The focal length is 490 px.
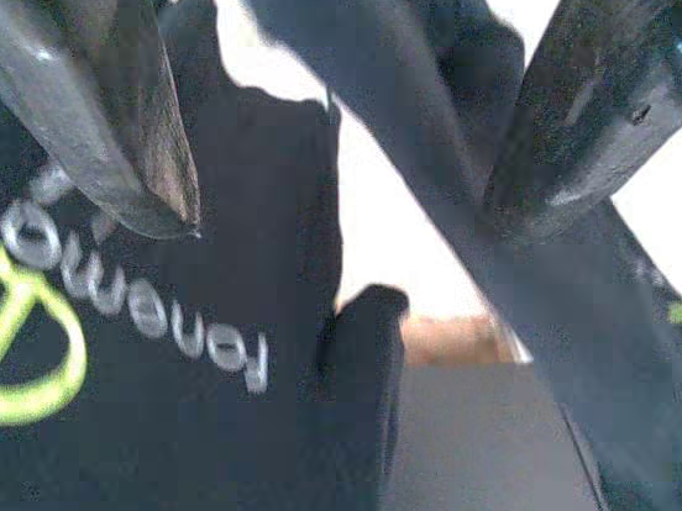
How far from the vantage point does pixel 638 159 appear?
0.219 feet

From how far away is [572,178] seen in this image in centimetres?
7.1

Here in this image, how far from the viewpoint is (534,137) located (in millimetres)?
79

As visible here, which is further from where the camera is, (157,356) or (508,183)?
(157,356)

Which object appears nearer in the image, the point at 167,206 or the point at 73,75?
the point at 73,75

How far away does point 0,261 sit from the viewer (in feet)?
0.676

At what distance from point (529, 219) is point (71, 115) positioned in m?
0.071

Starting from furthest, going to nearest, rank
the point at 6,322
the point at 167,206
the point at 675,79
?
the point at 6,322, the point at 167,206, the point at 675,79

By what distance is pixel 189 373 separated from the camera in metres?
0.238

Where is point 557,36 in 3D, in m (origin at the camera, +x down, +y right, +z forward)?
(-0.032, 0.032, 0.073)

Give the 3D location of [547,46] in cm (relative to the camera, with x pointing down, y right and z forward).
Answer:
(-3.2, 3.2, 7.6)

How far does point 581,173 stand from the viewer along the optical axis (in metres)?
0.069

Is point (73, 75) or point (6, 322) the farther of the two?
point (6, 322)

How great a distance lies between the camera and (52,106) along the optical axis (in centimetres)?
6.0

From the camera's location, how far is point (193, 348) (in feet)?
0.809

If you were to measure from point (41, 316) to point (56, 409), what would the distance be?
0.133 ft

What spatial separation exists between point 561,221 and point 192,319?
8.35 inches

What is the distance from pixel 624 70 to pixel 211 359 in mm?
228

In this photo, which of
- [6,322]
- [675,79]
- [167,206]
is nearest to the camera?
[675,79]

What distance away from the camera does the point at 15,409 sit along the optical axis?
0.588ft

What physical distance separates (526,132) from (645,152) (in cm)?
2.0

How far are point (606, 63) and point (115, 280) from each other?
22.9 cm

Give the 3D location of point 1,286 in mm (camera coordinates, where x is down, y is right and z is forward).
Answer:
(13, -141, 200)
